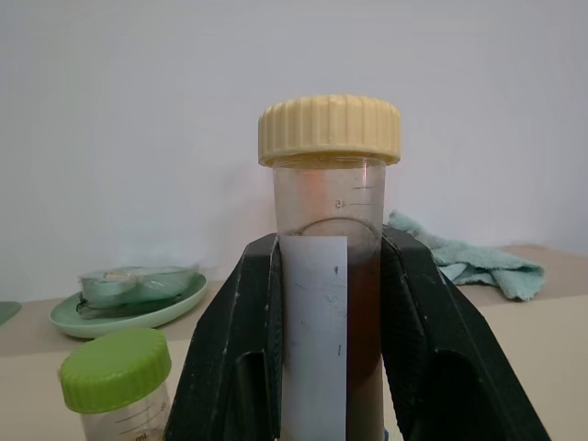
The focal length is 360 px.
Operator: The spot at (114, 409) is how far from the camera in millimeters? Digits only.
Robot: 114
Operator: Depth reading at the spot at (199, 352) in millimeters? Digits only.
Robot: 60
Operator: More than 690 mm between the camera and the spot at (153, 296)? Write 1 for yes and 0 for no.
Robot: 0
